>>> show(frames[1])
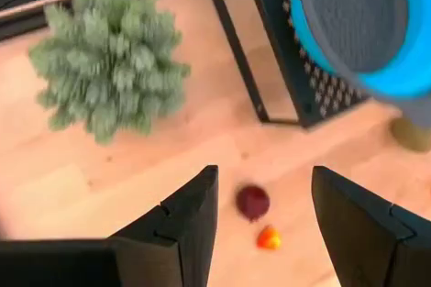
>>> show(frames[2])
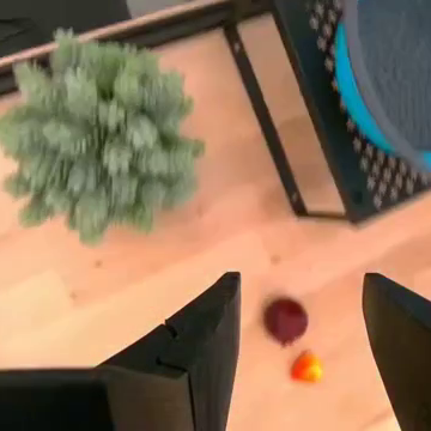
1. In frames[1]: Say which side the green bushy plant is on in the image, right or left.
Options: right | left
left
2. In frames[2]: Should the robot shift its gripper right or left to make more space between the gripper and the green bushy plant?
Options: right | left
right
